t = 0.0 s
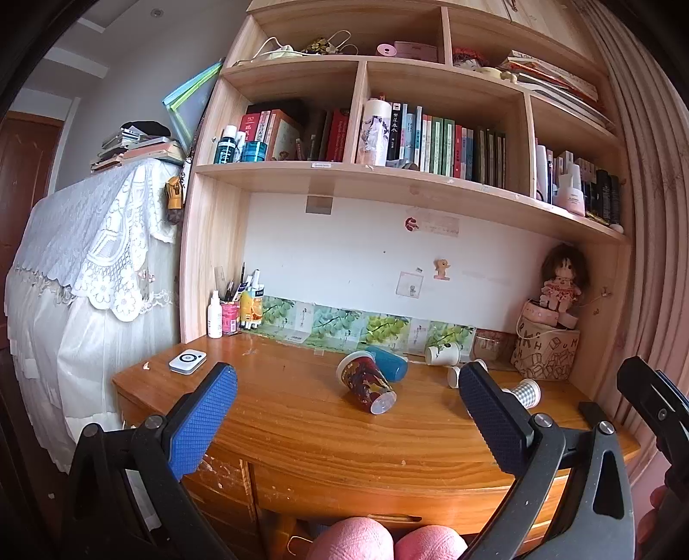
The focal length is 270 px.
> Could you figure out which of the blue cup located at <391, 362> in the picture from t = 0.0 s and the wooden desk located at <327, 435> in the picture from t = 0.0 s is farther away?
Out of the blue cup located at <391, 362> in the picture from t = 0.0 s and the wooden desk located at <327, 435> in the picture from t = 0.0 s, the one further from the camera is the blue cup.
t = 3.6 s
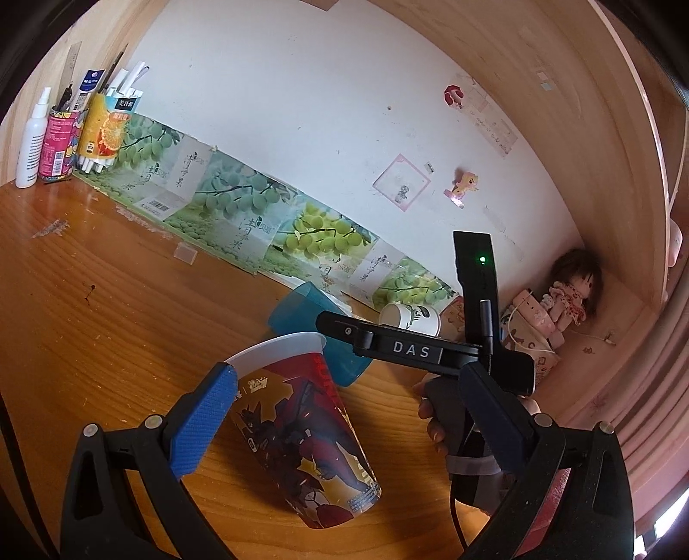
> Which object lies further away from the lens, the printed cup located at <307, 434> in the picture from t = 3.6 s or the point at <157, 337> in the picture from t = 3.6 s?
As for the printed cup located at <307, 434> in the picture from t = 3.6 s and the point at <157, 337> in the picture from t = 3.6 s, the farther away is the point at <157, 337> in the picture from t = 3.6 s.
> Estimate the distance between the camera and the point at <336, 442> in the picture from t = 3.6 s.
The z-distance from the camera to the point at <336, 442> in the picture from t = 3.6 s is 12.9 cm.
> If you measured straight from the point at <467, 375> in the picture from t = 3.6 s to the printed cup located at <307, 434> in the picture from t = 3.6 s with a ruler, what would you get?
A straight line from the point at <467, 375> in the picture from t = 3.6 s to the printed cup located at <307, 434> in the picture from t = 3.6 s would be 8.7 cm long.
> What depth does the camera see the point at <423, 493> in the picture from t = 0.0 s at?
The depth of the point at <423, 493> in the picture from t = 0.0 s is 26.4 cm.
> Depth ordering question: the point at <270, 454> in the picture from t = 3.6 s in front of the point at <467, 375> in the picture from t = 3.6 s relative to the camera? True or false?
false
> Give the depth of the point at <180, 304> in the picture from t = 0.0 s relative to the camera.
The distance between the camera and the point at <180, 304> in the picture from t = 0.0 s comes out to 58.6 cm.
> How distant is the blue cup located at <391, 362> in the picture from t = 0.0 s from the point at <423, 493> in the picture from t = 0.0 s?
The Euclidean distance from the point at <423, 493> in the picture from t = 0.0 s to the blue cup located at <391, 362> in the picture from t = 0.0 s measures 33.3 cm.
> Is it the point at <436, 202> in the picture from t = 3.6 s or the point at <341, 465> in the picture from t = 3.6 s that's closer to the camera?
From the camera's viewpoint, the closer of the point at <436, 202> in the picture from t = 3.6 s and the point at <341, 465> in the picture from t = 3.6 s is the point at <341, 465> in the picture from t = 3.6 s.
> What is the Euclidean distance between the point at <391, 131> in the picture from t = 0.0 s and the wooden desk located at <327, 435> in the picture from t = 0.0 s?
A straight line from the point at <391, 131> in the picture from t = 0.0 s to the wooden desk located at <327, 435> in the picture from t = 0.0 s would be 66.9 cm long.
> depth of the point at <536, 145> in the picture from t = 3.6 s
Along the camera's viewing axis, the point at <536, 145> in the picture from t = 3.6 s is 34.0 cm out.
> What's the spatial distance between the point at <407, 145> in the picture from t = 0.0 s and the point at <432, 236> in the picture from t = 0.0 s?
The distance separating the point at <407, 145> in the picture from t = 0.0 s and the point at <432, 236> in the picture from t = 0.0 s is roughly 28.5 cm.
